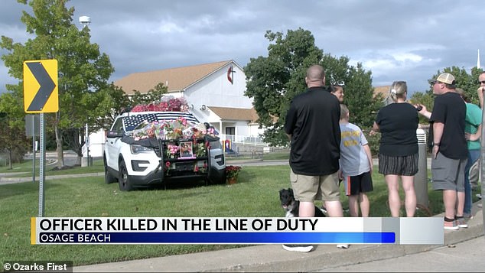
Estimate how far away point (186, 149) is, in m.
9.688
